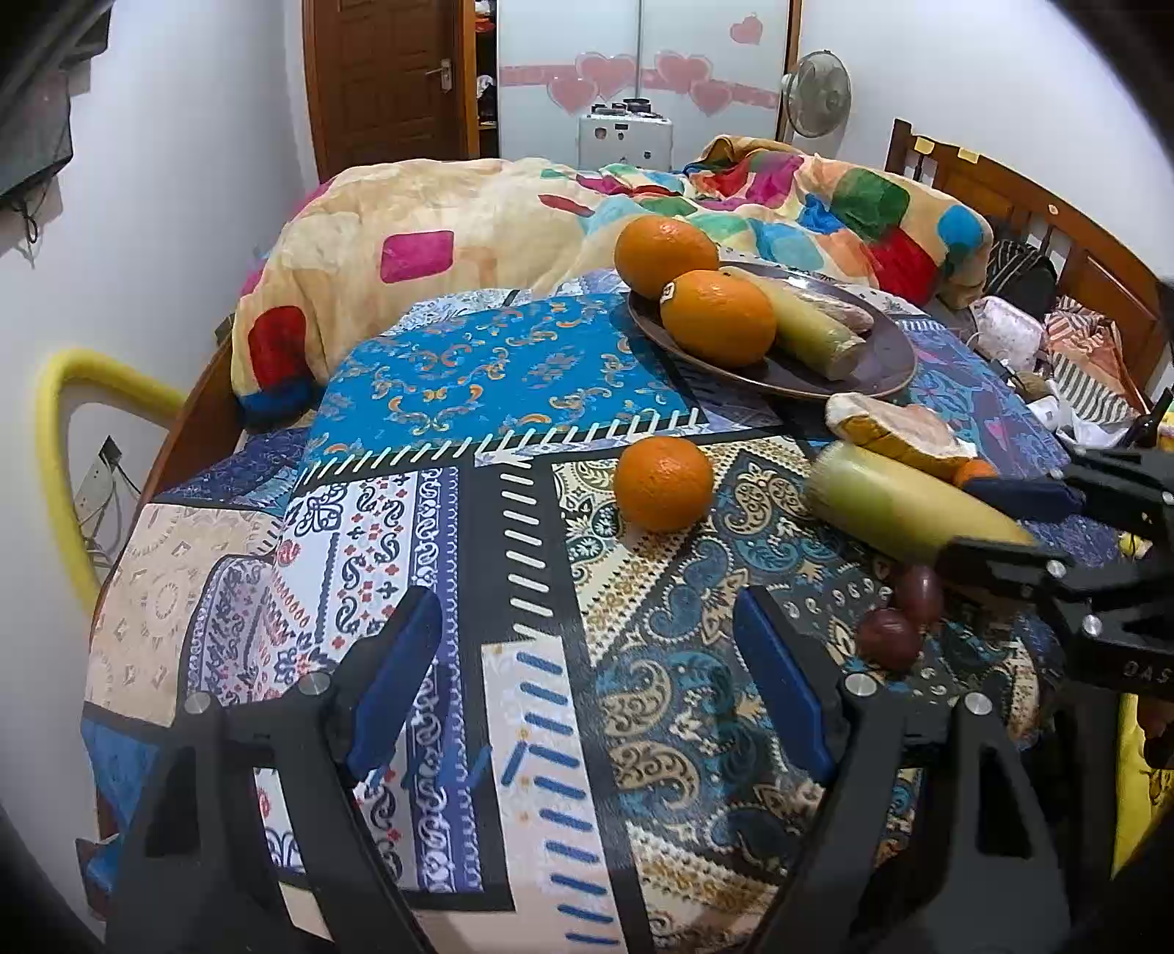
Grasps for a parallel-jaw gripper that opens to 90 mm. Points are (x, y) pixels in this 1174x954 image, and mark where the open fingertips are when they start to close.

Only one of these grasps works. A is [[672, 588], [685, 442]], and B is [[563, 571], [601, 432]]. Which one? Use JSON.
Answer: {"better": "A", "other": "slips"}

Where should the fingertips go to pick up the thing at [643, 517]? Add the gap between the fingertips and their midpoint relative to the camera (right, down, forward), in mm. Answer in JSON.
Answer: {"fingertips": [[612, 445], [711, 578]], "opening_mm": 74, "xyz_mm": [25, 12, 168]}

